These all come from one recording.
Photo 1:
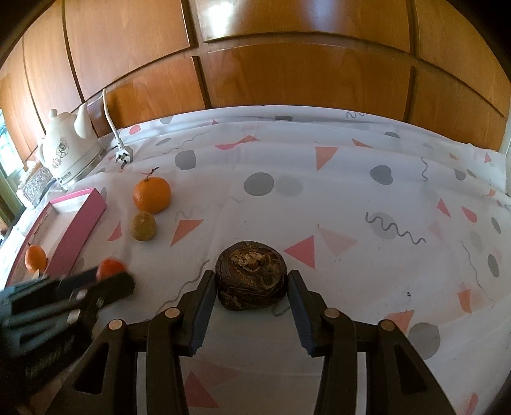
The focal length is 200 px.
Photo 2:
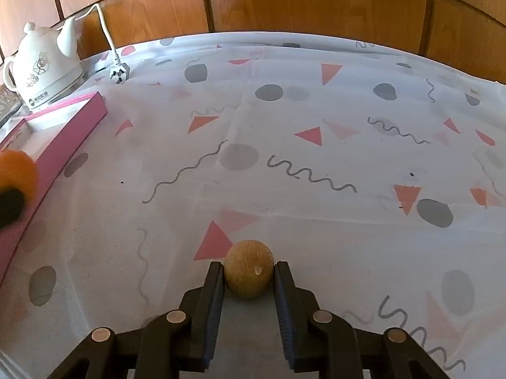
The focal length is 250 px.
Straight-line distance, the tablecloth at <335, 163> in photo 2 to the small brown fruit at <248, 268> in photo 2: 11.2 centimetres.
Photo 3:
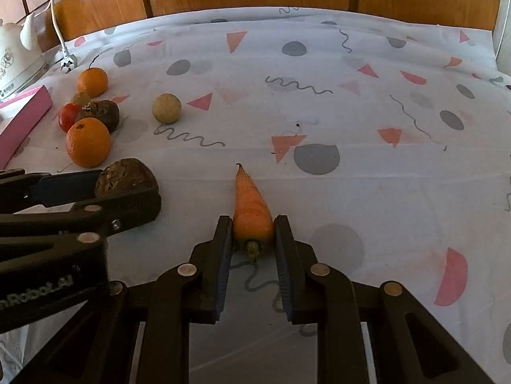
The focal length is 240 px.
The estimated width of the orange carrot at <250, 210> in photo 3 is 1.8 centimetres.
